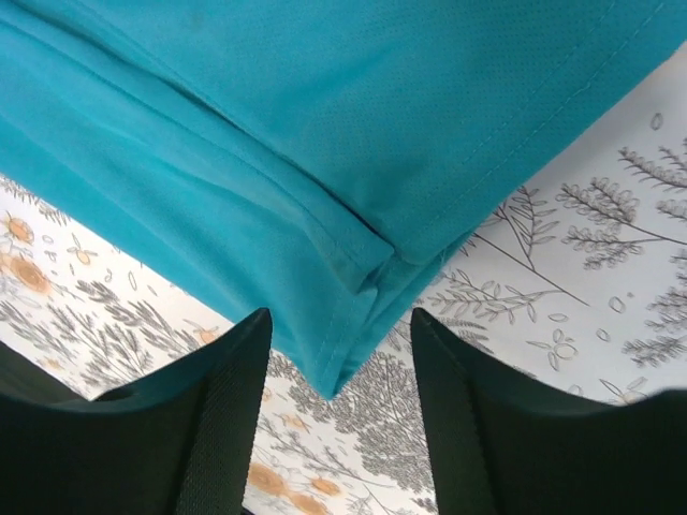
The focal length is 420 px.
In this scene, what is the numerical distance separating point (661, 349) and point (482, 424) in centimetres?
13.0

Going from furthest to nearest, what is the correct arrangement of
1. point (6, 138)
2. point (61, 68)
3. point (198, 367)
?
point (6, 138) > point (61, 68) > point (198, 367)

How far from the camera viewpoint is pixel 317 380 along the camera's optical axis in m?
0.212

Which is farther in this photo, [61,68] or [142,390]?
[61,68]

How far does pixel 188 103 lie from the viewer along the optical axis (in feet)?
0.522

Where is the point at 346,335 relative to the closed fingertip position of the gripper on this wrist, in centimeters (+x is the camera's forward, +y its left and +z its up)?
(4.2, -0.2, -1.4)

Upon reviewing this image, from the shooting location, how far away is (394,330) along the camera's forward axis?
198 mm

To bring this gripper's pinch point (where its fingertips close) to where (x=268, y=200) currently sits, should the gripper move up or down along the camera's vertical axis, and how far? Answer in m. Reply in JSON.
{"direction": "up", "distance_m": 0.043}

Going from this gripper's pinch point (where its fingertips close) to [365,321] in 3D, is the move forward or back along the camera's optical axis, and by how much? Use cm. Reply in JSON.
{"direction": "forward", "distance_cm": 3.3}

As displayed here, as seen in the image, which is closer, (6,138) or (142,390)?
(142,390)

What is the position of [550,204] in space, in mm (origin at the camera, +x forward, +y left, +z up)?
(145, -71, 20)

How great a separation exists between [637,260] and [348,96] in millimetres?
114

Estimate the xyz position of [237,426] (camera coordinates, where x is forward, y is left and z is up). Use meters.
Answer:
(0.103, 0.026, -0.040)

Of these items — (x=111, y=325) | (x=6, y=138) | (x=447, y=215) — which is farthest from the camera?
(x=111, y=325)

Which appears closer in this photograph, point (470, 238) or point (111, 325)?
point (470, 238)

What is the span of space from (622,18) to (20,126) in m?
0.228

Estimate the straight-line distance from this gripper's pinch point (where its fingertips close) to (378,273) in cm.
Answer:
2.6

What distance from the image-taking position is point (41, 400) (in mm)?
386

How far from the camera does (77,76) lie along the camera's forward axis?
0.167 meters

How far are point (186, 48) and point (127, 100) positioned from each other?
0.036m

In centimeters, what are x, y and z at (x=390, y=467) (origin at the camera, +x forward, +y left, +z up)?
(25.9, -2.9, -12.6)

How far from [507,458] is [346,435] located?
0.210 m

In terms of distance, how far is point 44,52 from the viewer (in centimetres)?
16.9

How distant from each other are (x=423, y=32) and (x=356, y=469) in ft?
0.824

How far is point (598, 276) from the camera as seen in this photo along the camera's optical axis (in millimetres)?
152

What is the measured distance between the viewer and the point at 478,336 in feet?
0.603

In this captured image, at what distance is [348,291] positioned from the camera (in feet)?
0.564
